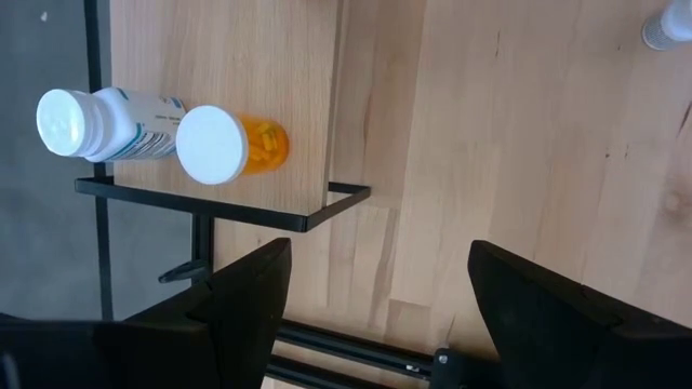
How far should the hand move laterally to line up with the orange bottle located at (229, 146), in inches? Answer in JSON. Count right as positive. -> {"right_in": -3.1}
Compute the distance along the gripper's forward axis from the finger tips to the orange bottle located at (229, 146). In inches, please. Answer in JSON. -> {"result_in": 4.0}
